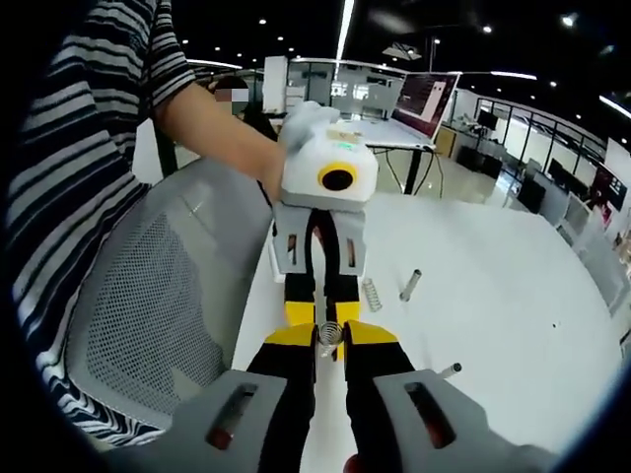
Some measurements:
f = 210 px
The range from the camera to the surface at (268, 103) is 14.3 feet.
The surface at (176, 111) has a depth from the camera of 0.6 feet.
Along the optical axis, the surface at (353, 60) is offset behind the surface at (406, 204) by 10.7 feet.
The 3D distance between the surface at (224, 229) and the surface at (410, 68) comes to 19.3 feet.
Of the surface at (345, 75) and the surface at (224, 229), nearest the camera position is the surface at (224, 229).
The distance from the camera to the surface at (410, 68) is 12.2 feet.
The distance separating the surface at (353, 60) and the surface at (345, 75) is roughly 1.6 feet.
